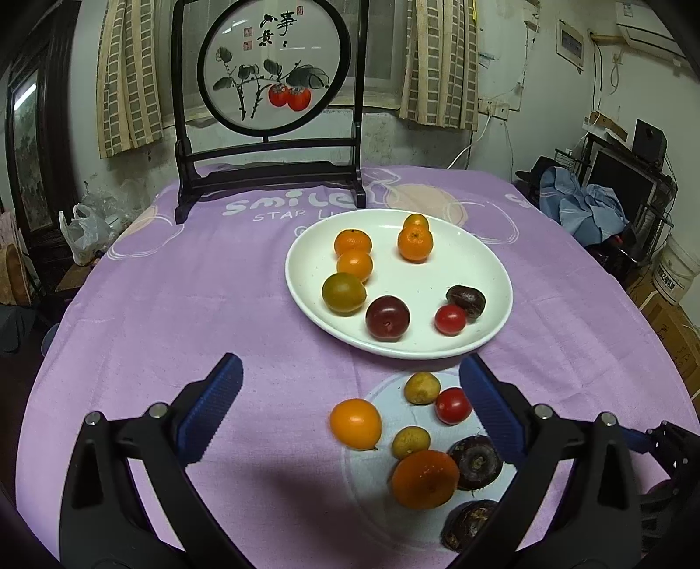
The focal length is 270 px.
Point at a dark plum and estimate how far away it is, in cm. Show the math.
Location: (387, 317)
Endpoints: (365, 318), (409, 318)
Size in pixels = 409 - 365 = 44 px
True size: about 3.7 cm
Depth = focal length * true size / size in pixels = 270 * 3.7 / 44 = 22.7 cm
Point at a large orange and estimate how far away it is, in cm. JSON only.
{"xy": [425, 479], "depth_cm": 12.5}
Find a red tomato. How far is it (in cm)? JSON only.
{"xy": [453, 405], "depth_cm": 17.4}
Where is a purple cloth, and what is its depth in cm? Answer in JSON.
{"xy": [175, 284], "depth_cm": 28.3}
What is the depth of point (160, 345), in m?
0.216
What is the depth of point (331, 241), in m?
0.349
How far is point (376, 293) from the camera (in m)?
0.291
